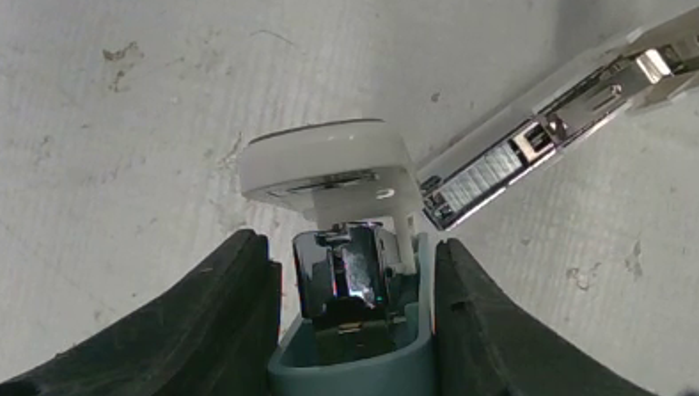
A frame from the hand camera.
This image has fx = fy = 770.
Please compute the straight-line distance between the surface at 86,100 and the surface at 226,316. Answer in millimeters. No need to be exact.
236
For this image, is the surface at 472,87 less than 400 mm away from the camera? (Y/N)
Y
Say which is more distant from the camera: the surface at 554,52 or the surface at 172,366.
surface at 554,52
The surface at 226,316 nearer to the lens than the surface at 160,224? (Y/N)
Y
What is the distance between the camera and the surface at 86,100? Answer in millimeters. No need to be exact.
314
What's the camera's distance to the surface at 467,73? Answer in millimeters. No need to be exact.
308
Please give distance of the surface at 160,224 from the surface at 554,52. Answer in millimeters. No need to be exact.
175
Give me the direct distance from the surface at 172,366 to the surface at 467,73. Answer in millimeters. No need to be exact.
244
